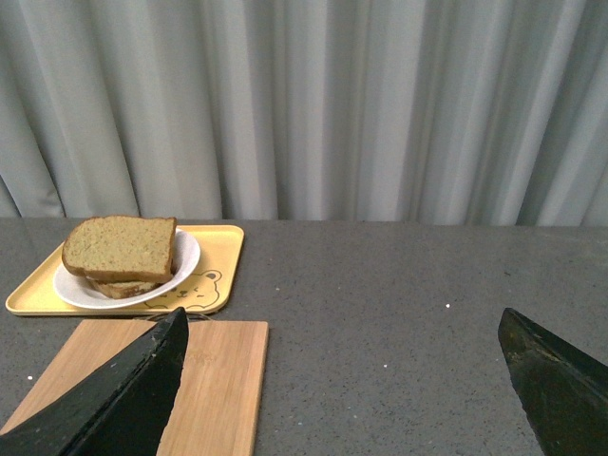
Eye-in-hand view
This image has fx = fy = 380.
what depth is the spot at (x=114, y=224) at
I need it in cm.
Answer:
It's 54 cm away.
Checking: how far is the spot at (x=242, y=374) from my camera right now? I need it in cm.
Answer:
39 cm, roughly.
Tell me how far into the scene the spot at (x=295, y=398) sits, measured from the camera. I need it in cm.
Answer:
Maybe 39 cm.
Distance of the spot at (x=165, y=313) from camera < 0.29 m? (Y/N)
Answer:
N
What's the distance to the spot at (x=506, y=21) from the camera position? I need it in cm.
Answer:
Looks like 56 cm.
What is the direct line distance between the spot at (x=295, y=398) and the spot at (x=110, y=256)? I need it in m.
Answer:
Approximately 0.31 m.
